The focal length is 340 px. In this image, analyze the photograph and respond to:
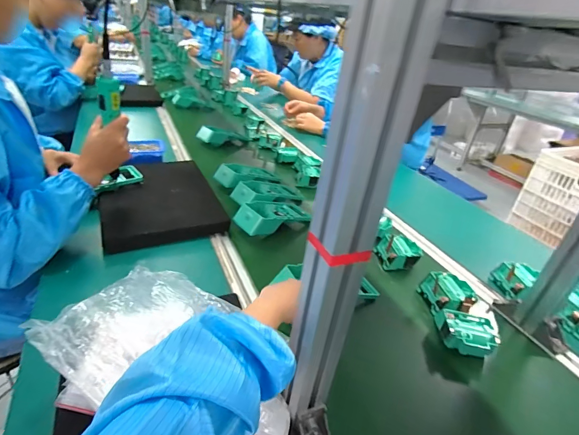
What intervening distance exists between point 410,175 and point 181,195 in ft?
3.189

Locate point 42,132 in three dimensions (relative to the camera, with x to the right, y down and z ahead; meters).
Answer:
(-0.998, -0.343, 1.345)

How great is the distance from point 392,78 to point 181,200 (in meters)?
0.664

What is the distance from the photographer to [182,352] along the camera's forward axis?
0.892 feet

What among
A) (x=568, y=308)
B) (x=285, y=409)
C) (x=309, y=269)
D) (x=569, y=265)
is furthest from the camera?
(x=568, y=308)

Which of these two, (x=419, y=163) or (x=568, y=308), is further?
(x=419, y=163)

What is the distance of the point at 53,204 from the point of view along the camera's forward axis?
1.890 ft

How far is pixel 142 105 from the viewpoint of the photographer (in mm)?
1645

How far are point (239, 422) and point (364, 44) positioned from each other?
1.018ft

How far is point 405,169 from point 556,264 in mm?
908

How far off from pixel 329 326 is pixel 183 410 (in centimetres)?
14.9

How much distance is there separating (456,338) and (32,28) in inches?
68.61

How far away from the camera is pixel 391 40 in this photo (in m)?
0.199

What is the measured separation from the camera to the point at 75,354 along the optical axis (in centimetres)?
36.8

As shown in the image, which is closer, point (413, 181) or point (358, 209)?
point (358, 209)

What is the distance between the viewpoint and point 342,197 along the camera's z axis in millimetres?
252

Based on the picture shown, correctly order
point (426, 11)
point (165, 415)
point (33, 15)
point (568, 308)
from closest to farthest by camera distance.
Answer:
point (426, 11) → point (165, 415) → point (568, 308) → point (33, 15)

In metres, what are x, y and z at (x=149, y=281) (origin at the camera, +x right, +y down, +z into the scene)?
(-0.204, 0.094, 0.491)

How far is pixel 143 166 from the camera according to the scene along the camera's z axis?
2.930 ft

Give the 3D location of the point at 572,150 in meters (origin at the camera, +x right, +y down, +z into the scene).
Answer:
(1.150, -0.271, 1.418)

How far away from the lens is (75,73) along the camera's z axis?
1.390 meters

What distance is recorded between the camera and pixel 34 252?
1.834 ft
